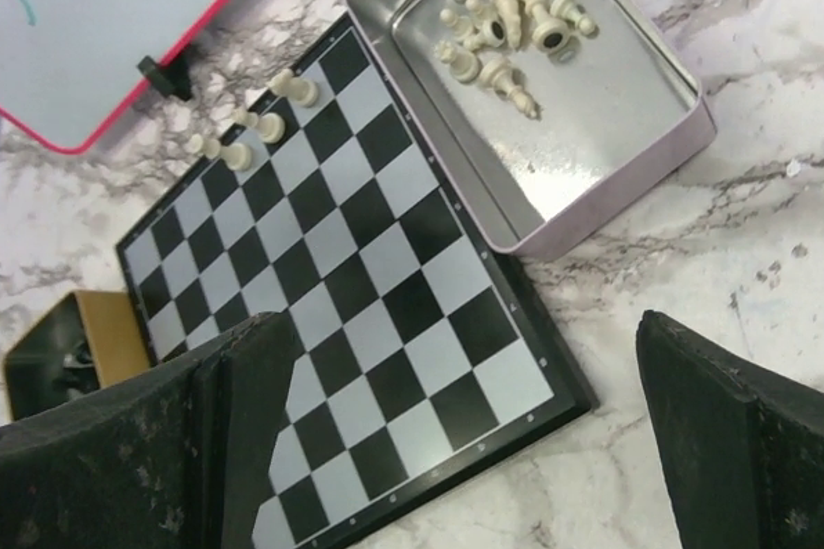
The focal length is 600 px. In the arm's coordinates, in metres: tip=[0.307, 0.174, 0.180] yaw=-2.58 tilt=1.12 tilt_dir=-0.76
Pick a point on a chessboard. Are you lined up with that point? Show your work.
Chessboard: pixel (326, 235)
Going straight down, the gripper lands at: (631, 342)
Gap right in the image ≈ -0.177 m
Gap up in the image ≈ 0.069 m
Image right, in the arm's axes = (cos(yaw), sin(yaw)) = (cos(-2.58), sin(-2.58)) = (-0.846, -0.533)
Image up, in the arm's axes = (-sin(yaw), cos(yaw)) = (0.533, -0.846)
Move = gap right * image right + gap up * image up = -0.177 * (-0.846, -0.533) + 0.069 * (0.533, -0.846) = (0.187, 0.036) m
New position = tip + move = (0.307, 0.174) + (0.187, 0.036) = (0.494, 0.210) m
Distance to move = sqrt(0.187^2 + 0.036^2) = 0.190 m
Lined up (within 0.02 m)? 0.190 >= 0.02, so no
